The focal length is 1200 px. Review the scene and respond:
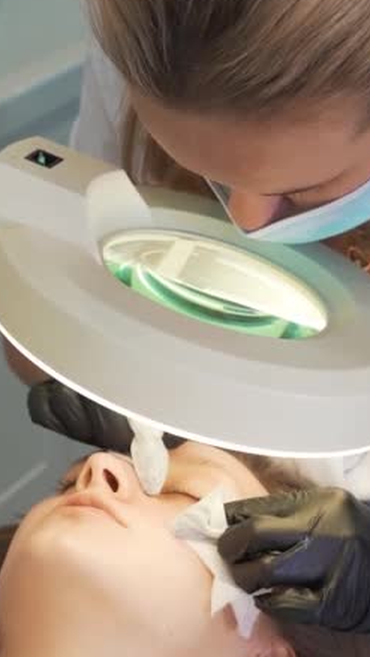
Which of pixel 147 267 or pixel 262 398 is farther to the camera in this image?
pixel 147 267

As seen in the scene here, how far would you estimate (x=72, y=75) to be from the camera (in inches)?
80.7

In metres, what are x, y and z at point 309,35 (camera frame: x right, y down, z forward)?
(0.08, -0.18, 0.76)

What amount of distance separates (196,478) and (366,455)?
20 centimetres

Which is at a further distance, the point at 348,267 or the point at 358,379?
the point at 348,267

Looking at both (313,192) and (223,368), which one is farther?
(313,192)

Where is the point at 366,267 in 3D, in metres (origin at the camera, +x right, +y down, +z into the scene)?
(0.17, -0.06, 1.14)

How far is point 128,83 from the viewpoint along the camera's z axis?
0.85 m

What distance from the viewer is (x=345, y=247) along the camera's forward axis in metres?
1.15

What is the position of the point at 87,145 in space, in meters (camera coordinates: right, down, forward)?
(-0.12, -0.22, 1.44)

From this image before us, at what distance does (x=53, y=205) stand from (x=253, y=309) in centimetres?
16

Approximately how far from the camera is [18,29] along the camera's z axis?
2328 millimetres

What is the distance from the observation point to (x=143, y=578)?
1306 mm

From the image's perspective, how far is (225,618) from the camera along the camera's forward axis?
133 cm

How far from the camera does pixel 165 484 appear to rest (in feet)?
4.64

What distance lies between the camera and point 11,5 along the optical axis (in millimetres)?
2327

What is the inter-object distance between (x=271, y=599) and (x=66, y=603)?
27cm

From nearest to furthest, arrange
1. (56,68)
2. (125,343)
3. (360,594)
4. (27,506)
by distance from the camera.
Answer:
1. (125,343)
2. (360,594)
3. (56,68)
4. (27,506)

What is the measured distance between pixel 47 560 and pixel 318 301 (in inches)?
22.0

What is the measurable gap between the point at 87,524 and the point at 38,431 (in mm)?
1092

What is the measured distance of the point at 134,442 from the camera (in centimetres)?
125

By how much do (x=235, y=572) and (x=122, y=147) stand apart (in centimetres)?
46

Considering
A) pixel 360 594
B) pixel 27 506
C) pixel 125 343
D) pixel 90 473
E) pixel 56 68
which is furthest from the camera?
pixel 27 506
